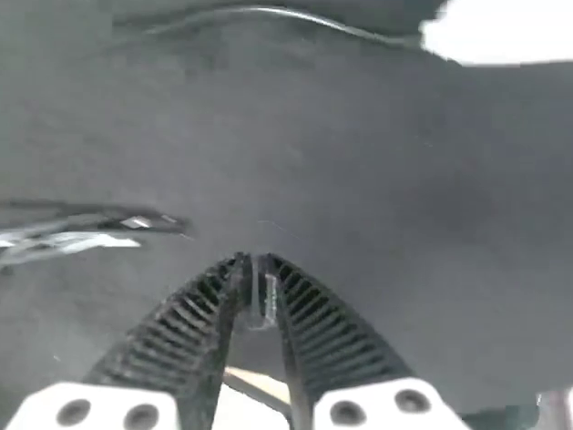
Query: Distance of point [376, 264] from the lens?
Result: 0.217 m or so.
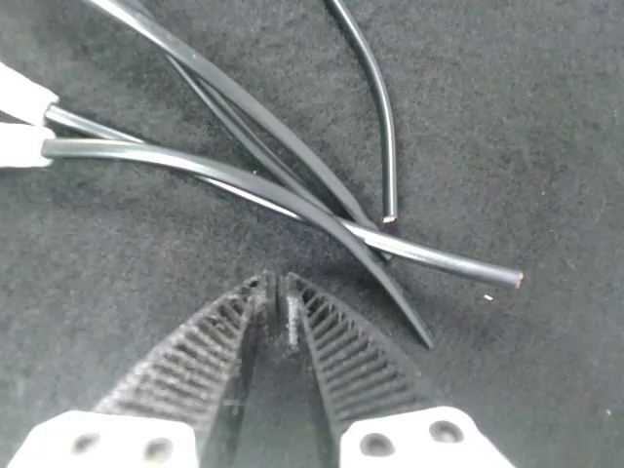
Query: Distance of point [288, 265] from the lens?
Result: 0.130 m or so.
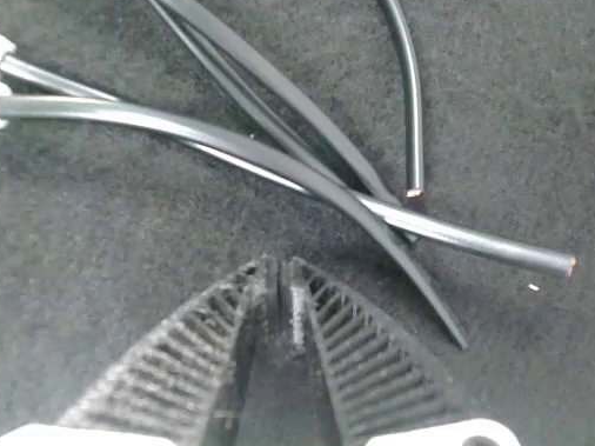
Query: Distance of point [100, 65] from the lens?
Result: 0.125 m or so.
